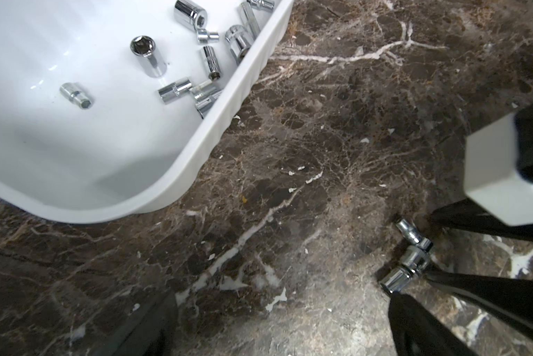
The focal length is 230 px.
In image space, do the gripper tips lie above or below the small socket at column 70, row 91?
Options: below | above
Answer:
below
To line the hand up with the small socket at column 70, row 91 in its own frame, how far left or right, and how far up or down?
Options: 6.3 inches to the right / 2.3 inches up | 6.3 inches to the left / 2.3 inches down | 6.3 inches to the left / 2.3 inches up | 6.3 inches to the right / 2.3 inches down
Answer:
6.3 inches to the left / 2.3 inches up
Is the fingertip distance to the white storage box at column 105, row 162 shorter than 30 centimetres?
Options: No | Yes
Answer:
Yes
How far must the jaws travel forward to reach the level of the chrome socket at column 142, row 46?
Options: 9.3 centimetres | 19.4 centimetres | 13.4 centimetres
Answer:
13.4 centimetres
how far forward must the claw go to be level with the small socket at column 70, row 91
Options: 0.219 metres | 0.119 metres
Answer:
0.119 metres
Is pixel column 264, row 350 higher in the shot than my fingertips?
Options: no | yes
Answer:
no
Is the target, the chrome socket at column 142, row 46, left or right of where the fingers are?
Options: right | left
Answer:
left
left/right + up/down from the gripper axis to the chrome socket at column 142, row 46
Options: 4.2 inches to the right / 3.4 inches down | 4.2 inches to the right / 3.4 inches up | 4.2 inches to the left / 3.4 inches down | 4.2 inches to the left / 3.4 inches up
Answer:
4.2 inches to the left / 3.4 inches up
